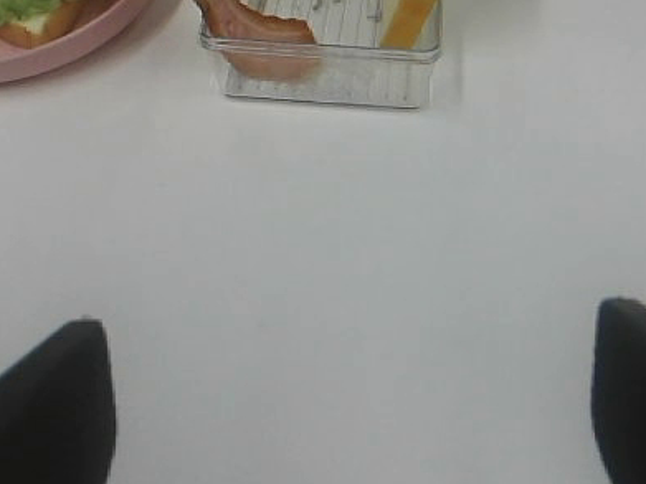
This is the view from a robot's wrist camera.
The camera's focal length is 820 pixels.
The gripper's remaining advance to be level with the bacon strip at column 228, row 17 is 0.352 metres.
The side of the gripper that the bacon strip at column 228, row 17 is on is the left.
